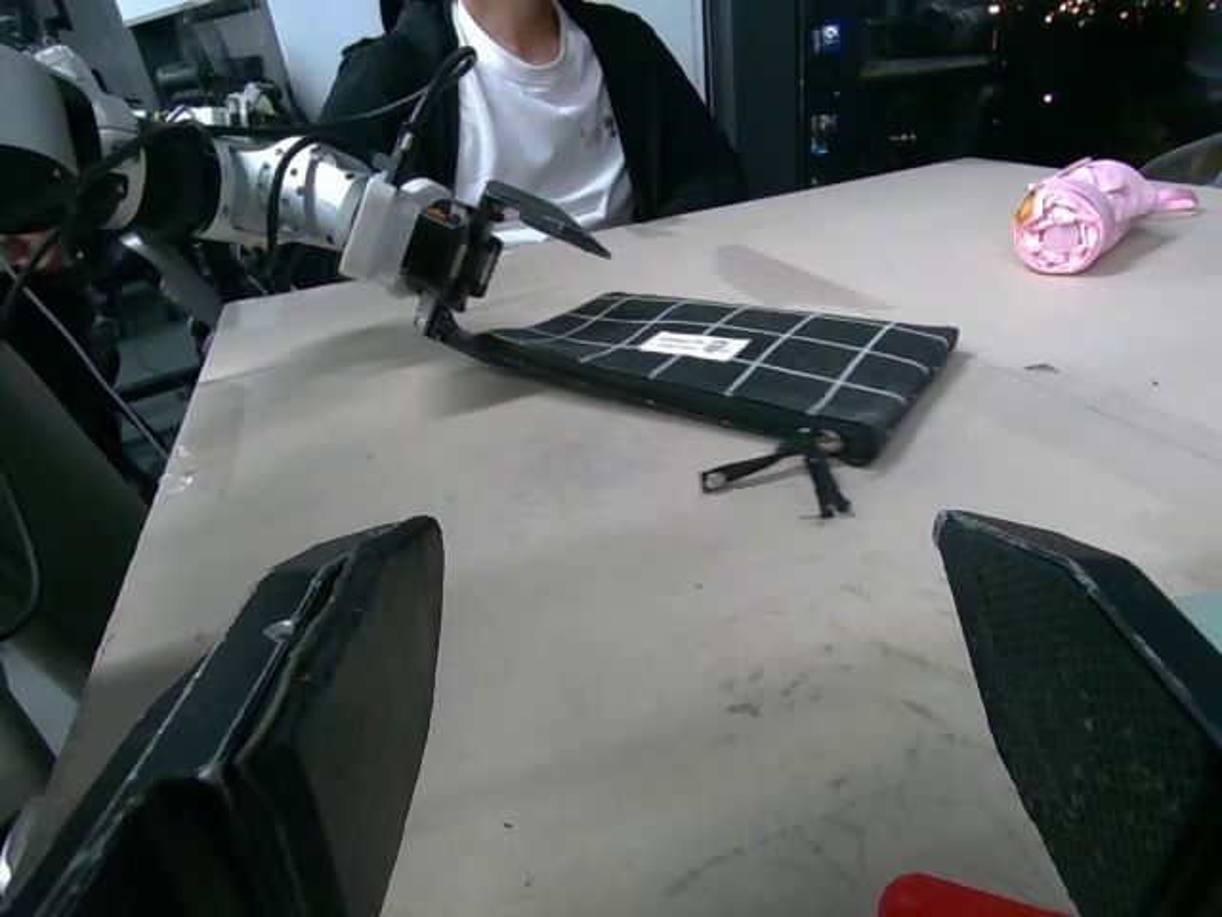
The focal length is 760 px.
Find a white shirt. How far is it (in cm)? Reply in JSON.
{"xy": [537, 125], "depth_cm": 88.6}
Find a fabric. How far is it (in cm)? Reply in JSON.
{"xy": [1079, 211], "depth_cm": 45.2}
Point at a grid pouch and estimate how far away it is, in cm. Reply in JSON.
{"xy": [825, 383], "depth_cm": 33.3}
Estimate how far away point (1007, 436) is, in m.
0.30
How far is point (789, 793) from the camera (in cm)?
17.9
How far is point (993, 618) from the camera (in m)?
0.09
